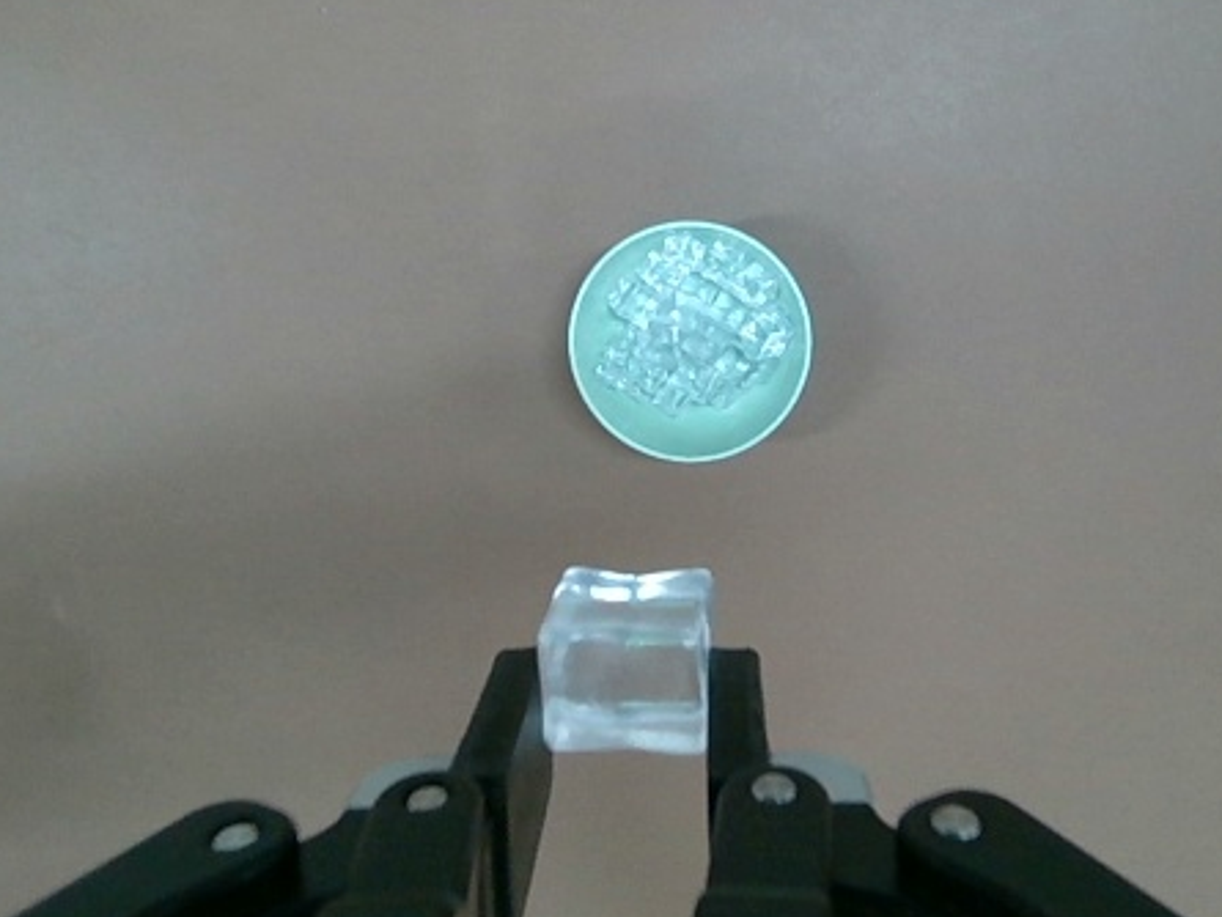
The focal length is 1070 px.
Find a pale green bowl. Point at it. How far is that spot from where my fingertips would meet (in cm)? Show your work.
Where the fingertips would meet: pixel (625, 707), depth ≈ 16.4 cm
Pale green bowl: pixel (704, 432), depth ≈ 61.3 cm
Forward = object depth − fingertip depth = 61.3 − 16.4 = 44.9 cm
Right of the fingertips ≈ 1.6 cm
Down from the fingertips ≈ 0.5 cm
Total distance = √(forward² + right² + down²) = √(44.9² + 1.6² + 0.5²) = 44.9 cm
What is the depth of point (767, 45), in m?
0.619
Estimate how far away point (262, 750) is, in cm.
68.8
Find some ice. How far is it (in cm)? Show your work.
Pixel: (624, 638)
Edges: (623, 746), (627, 574)
Size in pixels = √((627 − 623)² + (746 − 574)²) = 172 px
Physical size ≈ 2.6 cm
Distance from the camera = focal length × physical size ÷ size in pixels = 1070 × 2.6 ÷ 172 = 16.2 cm
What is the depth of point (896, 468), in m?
0.642
